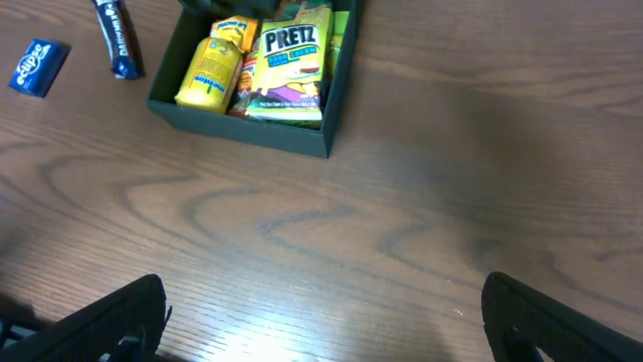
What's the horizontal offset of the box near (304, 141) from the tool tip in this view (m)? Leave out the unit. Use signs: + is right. -0.016
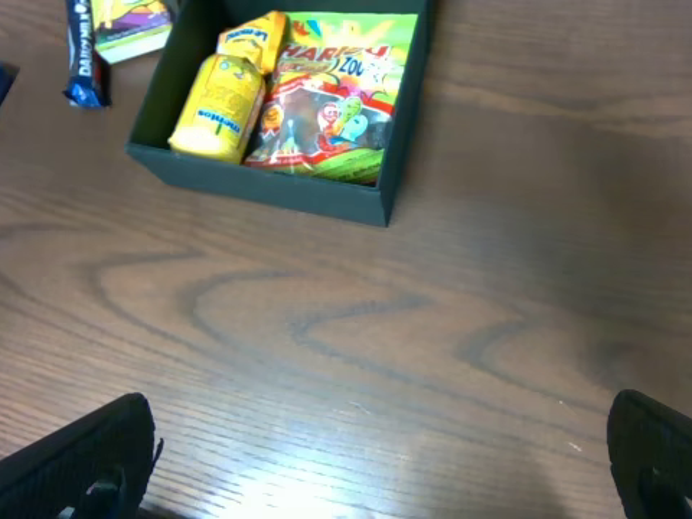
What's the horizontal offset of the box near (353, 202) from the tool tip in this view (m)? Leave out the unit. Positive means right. -0.016
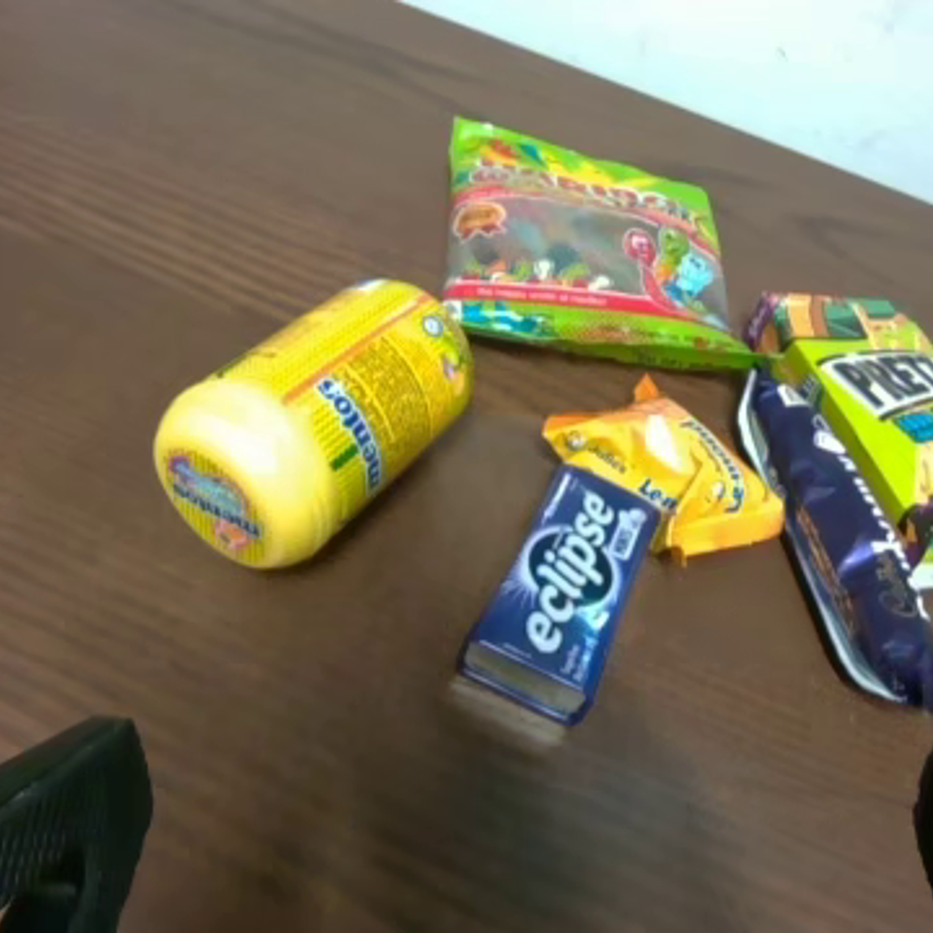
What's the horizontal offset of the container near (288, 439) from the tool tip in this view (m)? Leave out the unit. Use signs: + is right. -0.062
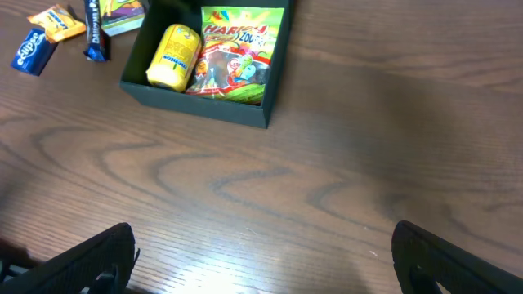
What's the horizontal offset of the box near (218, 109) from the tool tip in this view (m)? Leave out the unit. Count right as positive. -0.056
